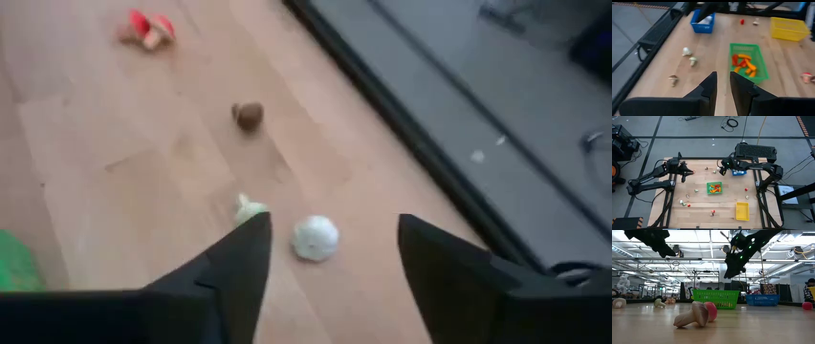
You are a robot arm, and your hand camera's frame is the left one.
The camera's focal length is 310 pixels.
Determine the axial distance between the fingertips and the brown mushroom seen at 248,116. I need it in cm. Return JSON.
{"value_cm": 18.3}

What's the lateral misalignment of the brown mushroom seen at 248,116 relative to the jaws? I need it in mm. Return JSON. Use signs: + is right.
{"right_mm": -65}

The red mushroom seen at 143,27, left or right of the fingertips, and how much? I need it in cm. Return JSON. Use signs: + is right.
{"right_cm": -18.2}

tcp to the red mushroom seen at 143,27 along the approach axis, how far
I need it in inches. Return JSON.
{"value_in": 10.1}

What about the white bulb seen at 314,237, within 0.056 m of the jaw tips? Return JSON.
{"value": false}

